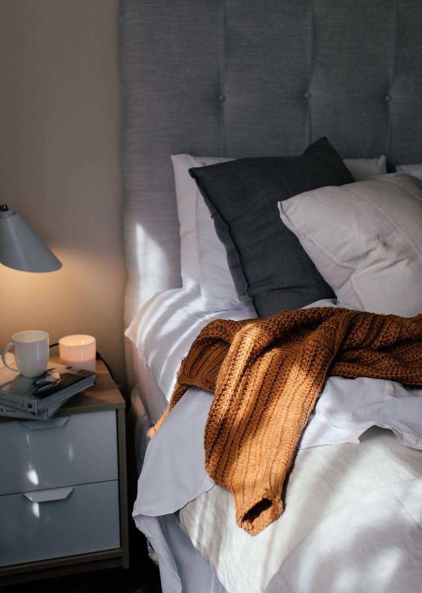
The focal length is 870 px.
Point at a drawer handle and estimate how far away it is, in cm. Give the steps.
Pixel: (48, 494)
Opposite edges: (25, 496), (72, 490)
Size in pixels = sqrt((72 - 25)^2 + (496 - 490)^2) = 47 px
Real size ≈ 11.4 cm
Depth = focal length * real size / size in pixels = 870 * 11.4 / 47 = 211.0 cm
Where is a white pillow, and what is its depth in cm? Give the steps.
Pixel: (205, 235)
Opposite edges: (180, 257), (383, 155)
Size in pixels = sqrt((383 - 180)^2 + (257 - 155)^2) = 227 px
Real size ≈ 60.6 cm
Depth = focal length * real size / size in pixels = 870 * 60.6 / 227 = 232.3 cm
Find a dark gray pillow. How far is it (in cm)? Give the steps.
Pixel: (262, 224)
Opposite edges: (267, 157), (270, 313)
Size in pixels = sqrt((270 - 267)^2 + (313 - 157)^2) = 156 px
Real size ≈ 38.0 cm
Depth = focal length * real size / size in pixels = 870 * 38.0 / 156 = 211.9 cm
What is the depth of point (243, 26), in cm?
242.1
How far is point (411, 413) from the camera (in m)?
1.547
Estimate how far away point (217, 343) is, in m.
1.790
